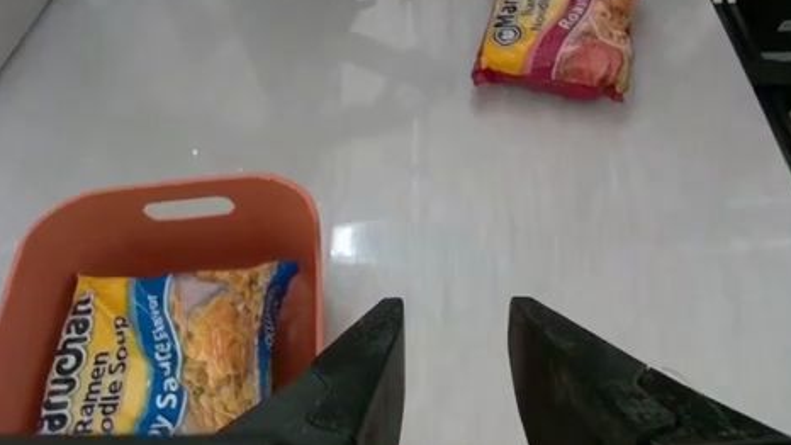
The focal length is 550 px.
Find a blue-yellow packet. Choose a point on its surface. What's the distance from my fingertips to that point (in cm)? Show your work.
Where the fingertips would meet: at (461, 330), depth ~ 11.0 cm
Blue-yellow packet: at (177, 367), depth ~ 23.5 cm
Ahead = object depth - fingertip depth = 23.5 - 11.0 = 12.5 cm
Right of the fingertips ~ -11.0 cm
Down from the fingertips ~ 3.8 cm
Distance = sqrt(ahead**2 + right**2 + down**2) = sqrt(12.5**2 + (-11.0)**2 + 3.8**2) = 17.1 cm
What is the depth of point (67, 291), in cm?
27.7
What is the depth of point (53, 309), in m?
0.27
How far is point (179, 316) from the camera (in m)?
0.25
